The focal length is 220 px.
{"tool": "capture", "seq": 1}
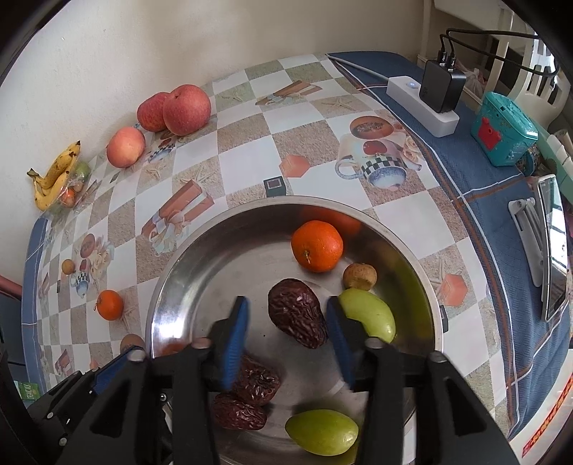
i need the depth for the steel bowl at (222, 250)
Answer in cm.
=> The estimated depth of the steel bowl at (222, 250) from the camera is 19.3 centimetres.
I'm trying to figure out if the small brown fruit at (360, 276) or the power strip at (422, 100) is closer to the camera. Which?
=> The small brown fruit at (360, 276) and the power strip at (422, 100) differ in depth, and the closer of them is the small brown fruit.
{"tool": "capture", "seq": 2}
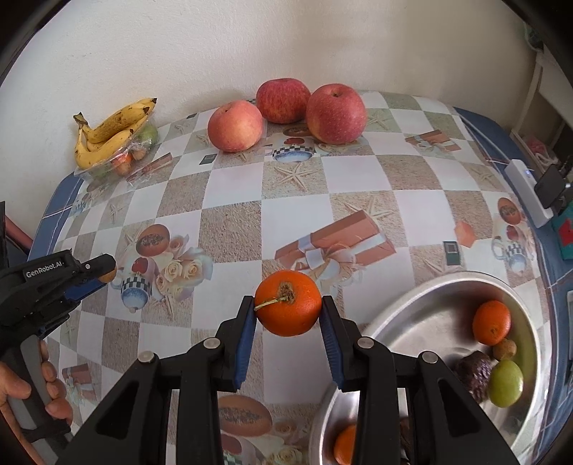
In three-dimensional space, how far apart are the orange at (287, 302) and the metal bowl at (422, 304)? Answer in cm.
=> Measured point to point, the orange at (287, 302) and the metal bowl at (422, 304) are 11.1 centimetres apart.
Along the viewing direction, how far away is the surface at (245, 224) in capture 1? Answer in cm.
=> The surface at (245, 224) in capture 1 lies at roughly 18.6 centimetres from the camera.
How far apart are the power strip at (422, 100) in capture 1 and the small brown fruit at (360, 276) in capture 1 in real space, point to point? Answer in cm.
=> A straight line from the power strip at (422, 100) in capture 1 to the small brown fruit at (360, 276) in capture 1 would be 26.0 centimetres long.
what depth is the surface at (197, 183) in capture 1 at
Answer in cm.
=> Seen from the camera, the surface at (197, 183) in capture 1 lies at a depth of 23.6 centimetres.
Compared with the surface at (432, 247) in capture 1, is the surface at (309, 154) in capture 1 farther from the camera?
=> Yes.
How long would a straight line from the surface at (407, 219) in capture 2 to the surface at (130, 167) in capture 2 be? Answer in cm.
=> The distance from the surface at (407, 219) in capture 2 to the surface at (130, 167) in capture 2 is 42.6 centimetres.
